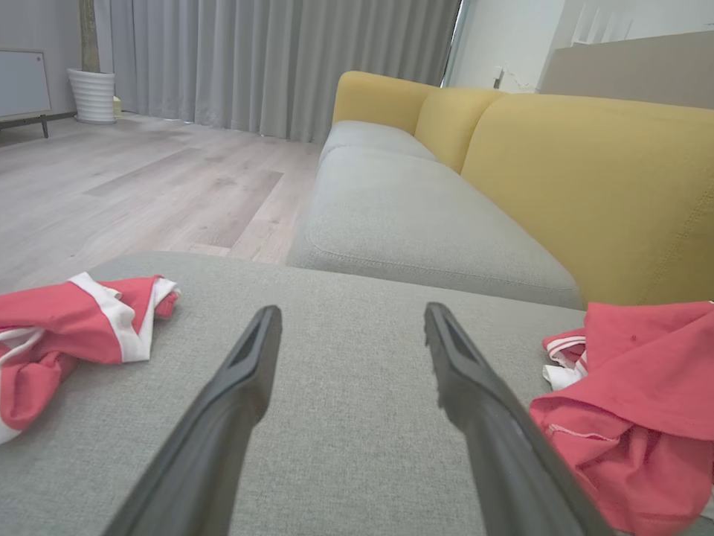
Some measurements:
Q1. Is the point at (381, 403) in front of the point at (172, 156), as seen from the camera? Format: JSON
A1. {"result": true}

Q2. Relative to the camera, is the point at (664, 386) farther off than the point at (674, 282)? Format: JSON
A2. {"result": false}

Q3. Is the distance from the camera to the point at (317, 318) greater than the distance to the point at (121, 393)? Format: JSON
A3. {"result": true}

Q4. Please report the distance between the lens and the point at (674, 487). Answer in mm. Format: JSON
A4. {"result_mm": 213}

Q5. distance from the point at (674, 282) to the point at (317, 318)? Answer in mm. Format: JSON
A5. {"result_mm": 626}

